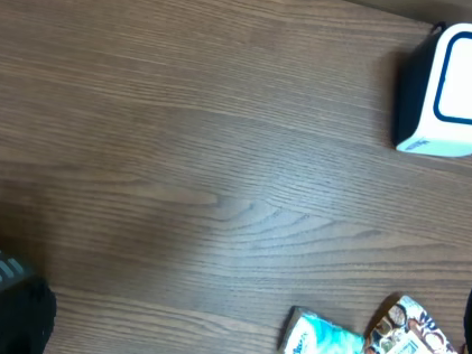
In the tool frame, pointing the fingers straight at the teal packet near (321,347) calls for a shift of 8.2cm to the right and 24.6cm down.
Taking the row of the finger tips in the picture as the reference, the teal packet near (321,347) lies below it.
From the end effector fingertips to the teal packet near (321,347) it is 31.3cm.
